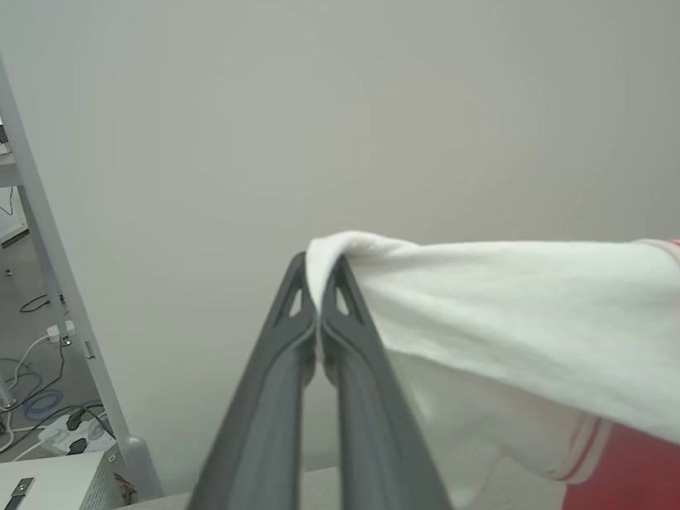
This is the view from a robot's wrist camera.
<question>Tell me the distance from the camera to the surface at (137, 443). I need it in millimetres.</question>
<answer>707</answer>
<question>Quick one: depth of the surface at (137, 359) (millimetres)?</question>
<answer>639</answer>
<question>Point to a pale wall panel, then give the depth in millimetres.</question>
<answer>(354, 101), 517 millimeters</answer>
